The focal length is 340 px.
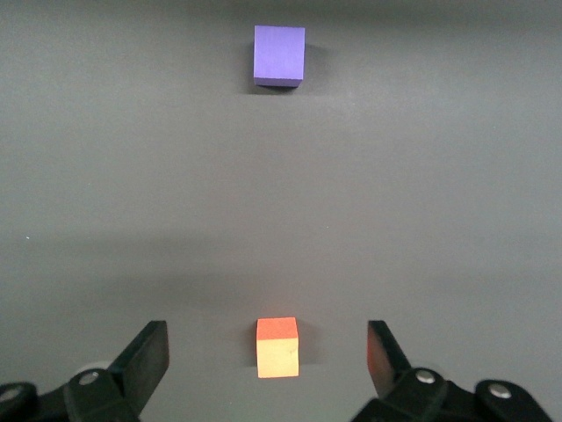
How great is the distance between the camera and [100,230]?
505mm

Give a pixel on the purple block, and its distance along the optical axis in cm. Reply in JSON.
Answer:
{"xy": [280, 54], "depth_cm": 41.4}

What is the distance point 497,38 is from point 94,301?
0.714 metres

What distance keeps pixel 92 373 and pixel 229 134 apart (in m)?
0.410

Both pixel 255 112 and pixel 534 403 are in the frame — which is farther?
pixel 255 112

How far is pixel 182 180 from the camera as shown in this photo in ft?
1.627

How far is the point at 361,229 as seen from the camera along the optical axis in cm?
52.4

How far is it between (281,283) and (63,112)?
0.399m

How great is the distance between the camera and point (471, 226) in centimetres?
53.1

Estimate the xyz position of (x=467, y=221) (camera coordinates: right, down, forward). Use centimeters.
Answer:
(28.9, 1.5, 52.9)

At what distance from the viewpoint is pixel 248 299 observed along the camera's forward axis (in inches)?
21.14

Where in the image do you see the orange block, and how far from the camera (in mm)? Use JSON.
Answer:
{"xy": [278, 345], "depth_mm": 489}

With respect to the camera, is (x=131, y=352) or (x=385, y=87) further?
(x=385, y=87)

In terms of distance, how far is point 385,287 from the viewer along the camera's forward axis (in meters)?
0.544

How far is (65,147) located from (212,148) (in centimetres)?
20.7

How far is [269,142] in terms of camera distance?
1.613ft

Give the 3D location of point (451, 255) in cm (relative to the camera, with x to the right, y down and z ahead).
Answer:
(26.9, 6.9, 53.9)

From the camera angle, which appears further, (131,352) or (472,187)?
(472,187)

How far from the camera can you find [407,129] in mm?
497
